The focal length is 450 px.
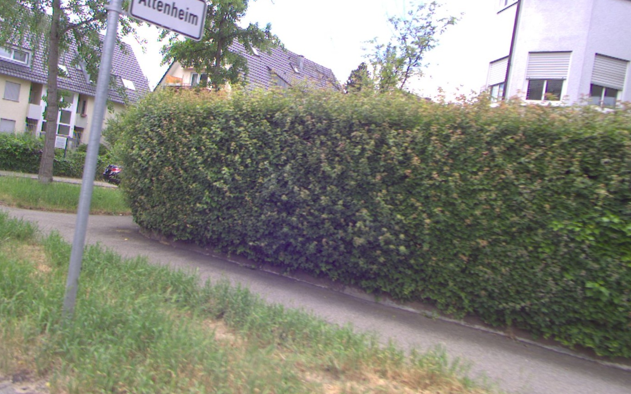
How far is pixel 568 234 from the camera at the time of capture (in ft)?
15.6

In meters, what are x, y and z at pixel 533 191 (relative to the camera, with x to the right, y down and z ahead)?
(2.31, -0.06, 4.95)

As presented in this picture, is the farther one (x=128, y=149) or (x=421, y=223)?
(x=128, y=149)

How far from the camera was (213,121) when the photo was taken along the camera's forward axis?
6.99 m

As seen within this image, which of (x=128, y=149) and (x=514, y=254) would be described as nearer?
(x=514, y=254)

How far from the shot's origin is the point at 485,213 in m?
5.13

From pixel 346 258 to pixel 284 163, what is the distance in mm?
1503

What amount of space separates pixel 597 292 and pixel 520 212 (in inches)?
40.1

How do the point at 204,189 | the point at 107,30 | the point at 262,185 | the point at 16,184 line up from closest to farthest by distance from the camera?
the point at 107,30 → the point at 262,185 → the point at 204,189 → the point at 16,184

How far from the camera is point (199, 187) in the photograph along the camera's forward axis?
7021 mm

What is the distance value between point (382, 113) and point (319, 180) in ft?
3.87

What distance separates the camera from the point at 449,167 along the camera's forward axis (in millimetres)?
5353

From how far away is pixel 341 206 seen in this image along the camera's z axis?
228 inches

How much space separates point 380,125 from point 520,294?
2479 millimetres

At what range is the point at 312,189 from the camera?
616cm

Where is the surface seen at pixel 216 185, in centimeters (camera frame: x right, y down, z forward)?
(-147, -16, 663)

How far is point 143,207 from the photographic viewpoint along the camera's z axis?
27.3 feet

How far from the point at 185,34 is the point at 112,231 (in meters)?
6.42

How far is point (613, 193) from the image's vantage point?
4.62 m

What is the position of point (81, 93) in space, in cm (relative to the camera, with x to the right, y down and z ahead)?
(-2040, -864, 3818)

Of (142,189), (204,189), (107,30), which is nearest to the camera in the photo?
(107,30)

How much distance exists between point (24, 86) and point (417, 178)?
123ft
